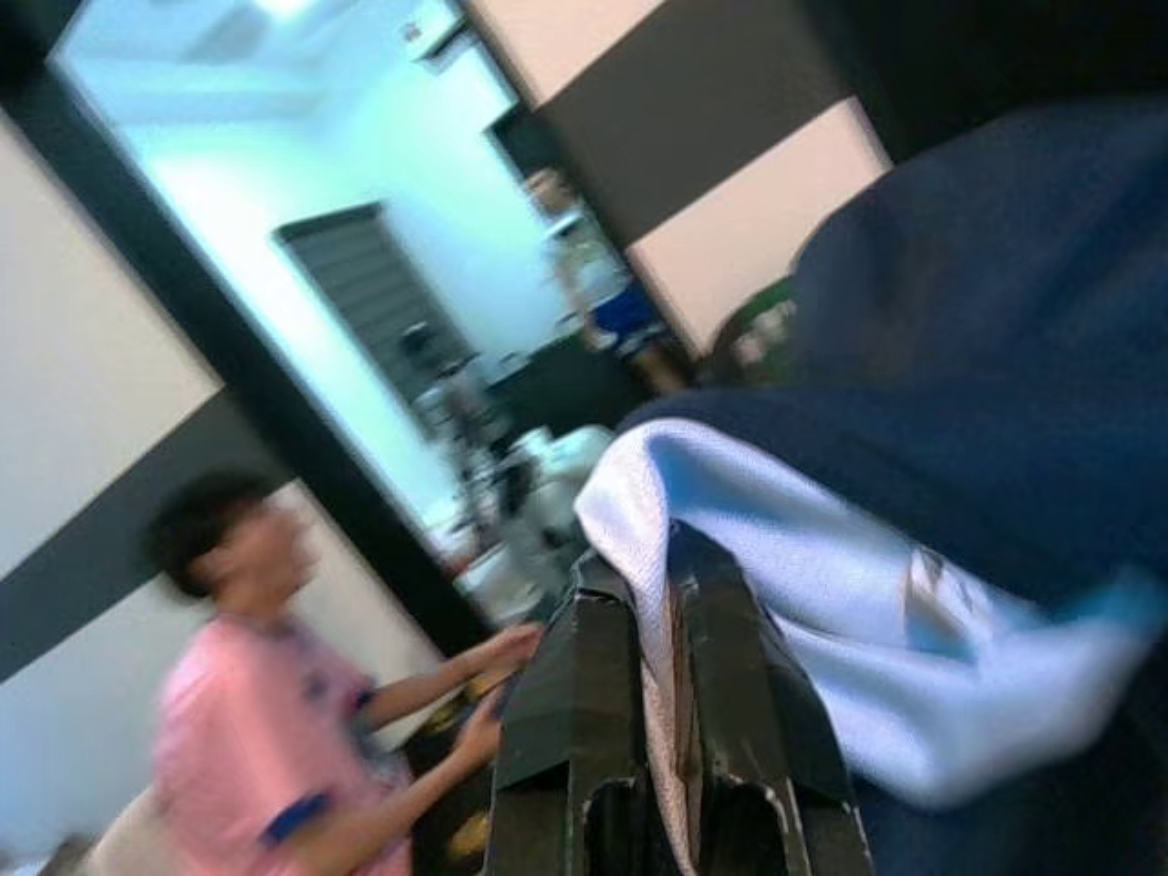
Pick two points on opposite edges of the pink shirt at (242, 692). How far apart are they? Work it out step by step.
Actual span: about 29.1 cm
Opposite edges: (213, 620), (296, 821)
Span in the image = sqrt((296 - 213)^2 + (821 - 620)^2) = 217 px
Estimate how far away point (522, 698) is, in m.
0.074
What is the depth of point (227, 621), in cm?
102.7
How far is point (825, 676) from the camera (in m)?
0.094
